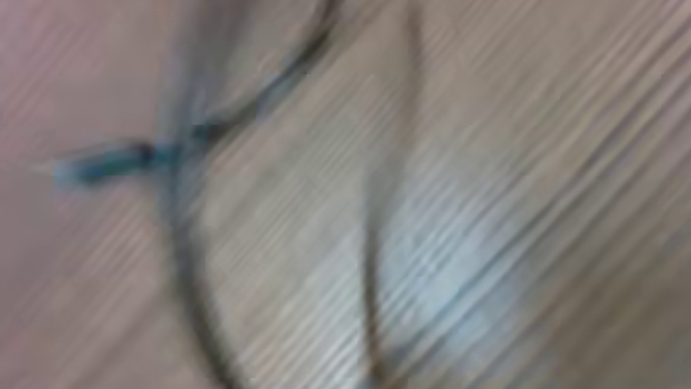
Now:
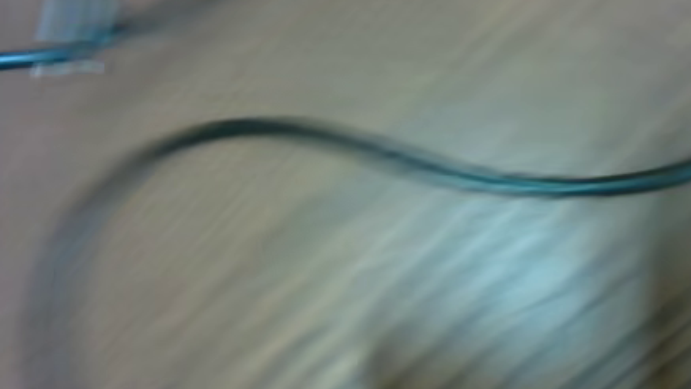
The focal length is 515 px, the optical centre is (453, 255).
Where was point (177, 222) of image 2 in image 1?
[272, 375]
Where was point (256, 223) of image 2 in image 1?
[350, 371]
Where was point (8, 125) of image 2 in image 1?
[81, 299]
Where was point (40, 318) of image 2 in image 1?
out of view
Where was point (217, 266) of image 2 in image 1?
out of view
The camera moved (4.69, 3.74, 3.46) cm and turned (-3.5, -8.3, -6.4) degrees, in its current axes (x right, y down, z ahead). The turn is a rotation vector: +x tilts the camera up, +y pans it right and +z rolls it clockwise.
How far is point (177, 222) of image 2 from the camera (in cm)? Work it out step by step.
In image 1: (272, 375)
Lens distortion: small
Without the rotation = (272, 375) rotated by (3.5, 8.3, 6.4) degrees = (344, 322)
Disparity in x = 344 - 177 = 167 px
Pixels from centre = 344 - 453 = -109 px
Depth = (focal length * move right - pixels from centre * move ahead) / disparity = (515 * 4.69 - (-109) * 3.46) / 167 = (2415.35 - (-377.14)) / 167 = 2792.49 / 167 = 16.7 cm
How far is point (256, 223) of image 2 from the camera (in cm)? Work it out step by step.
In image 1: (350, 371)
Lens distortion: small
Without the rotation = (350, 371) rotated by (3.5, 8.3, 6.4) degrees = (416, 329)
Disparity in x = 416 - 256 = 160 px
Pixels from centre = 416 - 453 = -37 px
Depth = (focal length * move right - pixels from centre * move ahead) / disparity = (515 * 4.69 - (-37) * 3.46) / 160 = (2415.35 - (-128.02)) / 160 = 2543.37 / 160 = 15.9 cm
